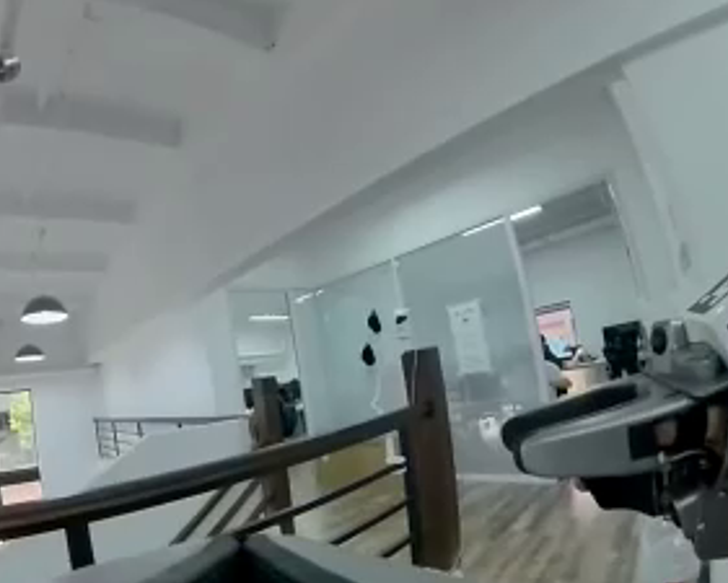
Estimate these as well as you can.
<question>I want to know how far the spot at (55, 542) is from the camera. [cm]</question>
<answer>135.4 cm.</answer>
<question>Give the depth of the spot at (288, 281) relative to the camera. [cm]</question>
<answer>474.9 cm.</answer>
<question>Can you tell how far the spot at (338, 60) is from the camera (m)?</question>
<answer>2.368 m.</answer>
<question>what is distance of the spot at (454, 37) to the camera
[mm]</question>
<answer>1894 mm.</answer>
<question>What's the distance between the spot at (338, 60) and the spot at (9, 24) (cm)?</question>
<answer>187.3 cm.</answer>
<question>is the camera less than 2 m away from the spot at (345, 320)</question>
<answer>Nope.</answer>
